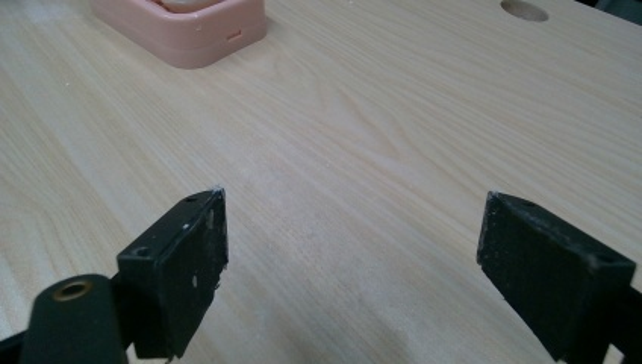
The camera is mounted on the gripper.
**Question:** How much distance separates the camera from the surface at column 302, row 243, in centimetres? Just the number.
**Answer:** 15.2

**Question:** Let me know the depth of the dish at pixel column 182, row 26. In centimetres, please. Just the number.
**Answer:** 20.2

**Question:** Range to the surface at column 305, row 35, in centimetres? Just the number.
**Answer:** 26.2

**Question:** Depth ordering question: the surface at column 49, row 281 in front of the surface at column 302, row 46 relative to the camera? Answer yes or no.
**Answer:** yes

